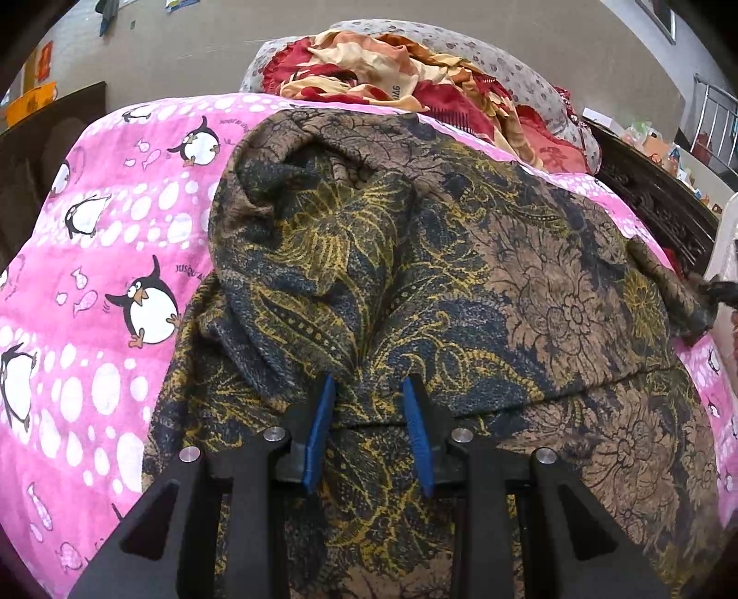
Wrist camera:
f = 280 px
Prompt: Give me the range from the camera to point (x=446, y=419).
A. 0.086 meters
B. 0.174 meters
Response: A

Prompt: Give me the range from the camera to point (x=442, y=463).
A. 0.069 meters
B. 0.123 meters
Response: A

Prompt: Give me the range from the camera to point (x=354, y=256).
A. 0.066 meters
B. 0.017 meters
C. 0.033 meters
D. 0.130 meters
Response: D

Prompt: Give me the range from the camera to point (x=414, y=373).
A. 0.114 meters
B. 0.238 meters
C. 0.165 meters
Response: A

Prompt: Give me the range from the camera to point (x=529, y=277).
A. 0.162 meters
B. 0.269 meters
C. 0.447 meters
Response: A

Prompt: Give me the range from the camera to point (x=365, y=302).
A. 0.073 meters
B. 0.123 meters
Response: B

